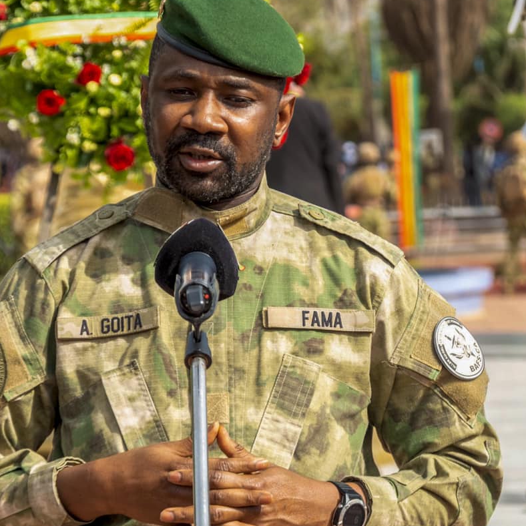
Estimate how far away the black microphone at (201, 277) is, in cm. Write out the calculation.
Edge pixels: (176, 230), (227, 298)
Physical span across the line of sight: about 11.4 cm
Apparent span = sqrt((227 - 176)^2 + (298 - 230)^2) = 85 px
Focal length: about 1400 px
Depth = focal length * physical span / apparent span = 1400 * 11.4 / 85 = 187.8 cm
